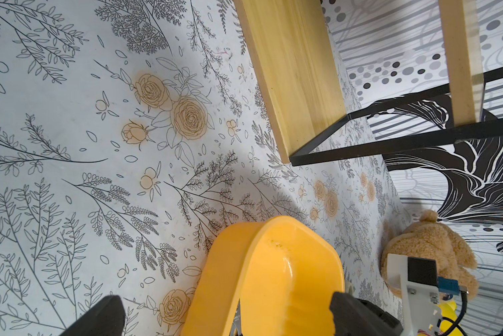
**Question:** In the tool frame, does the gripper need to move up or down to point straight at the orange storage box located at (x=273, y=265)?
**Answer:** down

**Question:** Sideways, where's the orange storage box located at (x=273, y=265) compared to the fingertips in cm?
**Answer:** 6.1 cm right

